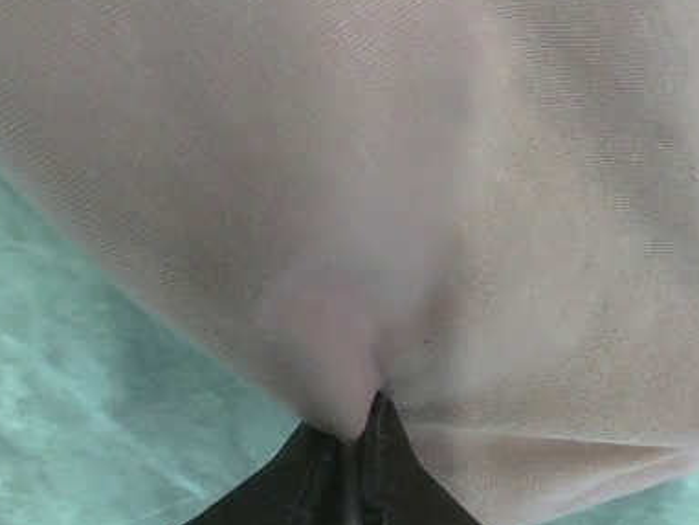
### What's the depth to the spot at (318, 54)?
about 12.0 cm

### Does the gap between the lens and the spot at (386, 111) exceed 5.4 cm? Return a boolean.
true

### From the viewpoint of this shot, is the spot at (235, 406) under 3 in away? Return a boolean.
false

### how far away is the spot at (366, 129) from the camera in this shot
about 12.6 cm

